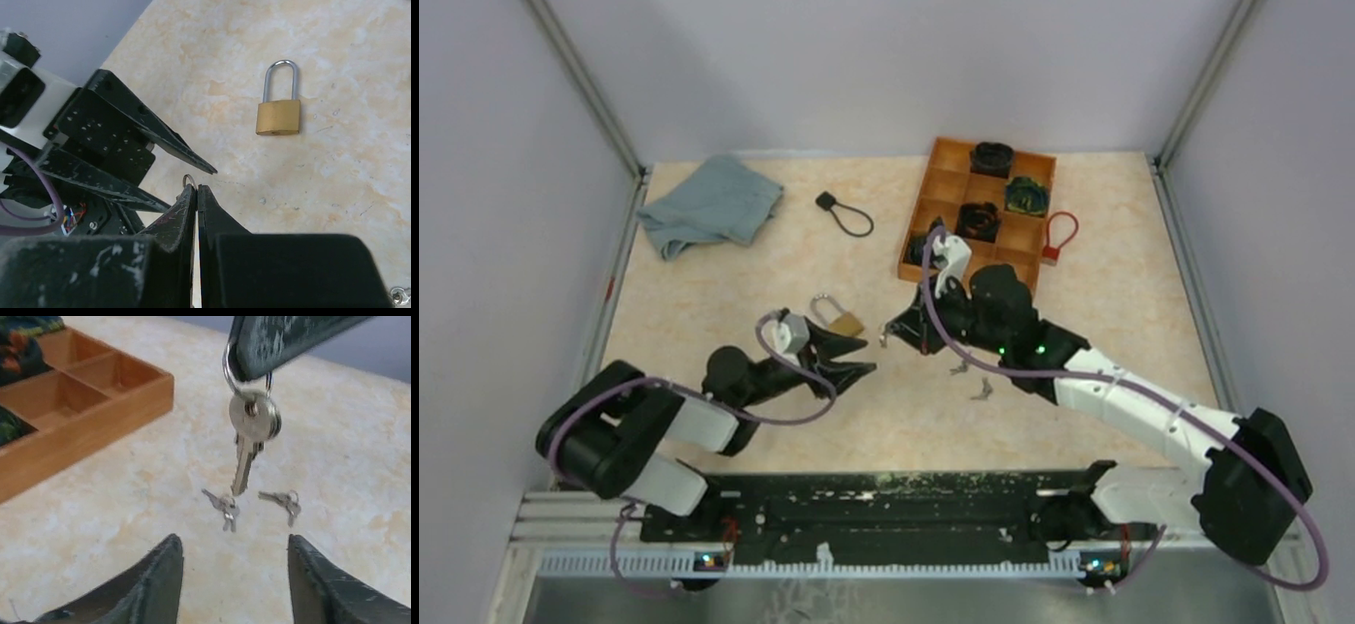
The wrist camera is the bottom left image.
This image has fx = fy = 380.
camera depth of the key @ <246, 452> (cm) = 14
distance between the surface at <217, 383> and the key @ <246, 452> (cm) = 43
the surface at <94, 559> distance from the surface at <35, 598> (cm) = 5
estimated depth of the surface at <35, 598> (cm) = 27
depth at the surface at <212, 516> (cm) = 35
viewer distance to the surface at <94, 559> (cm) = 30
the surface at <48, 405> z distance from camera (cm) = 44
